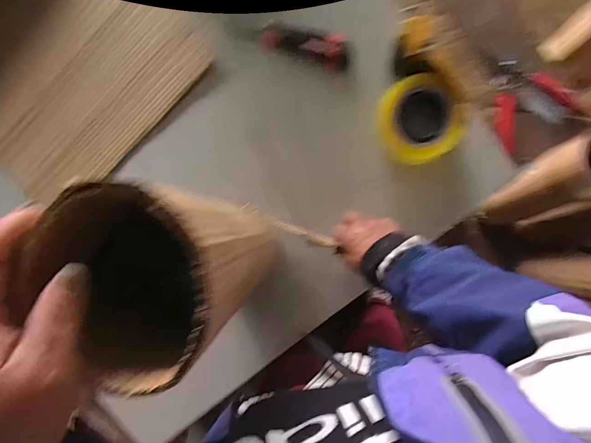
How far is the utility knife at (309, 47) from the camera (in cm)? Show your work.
Edges: (259, 30), (350, 62)
Real size across the view ≈ 14.4 cm
Size in pixels = √((350 − 259)² + (62 − 30)²) = 96 px
Focal length ≈ 360 px
Depth = focal length × real size / size in pixels = 360 × 14.4 / 96 = 54.0 cm
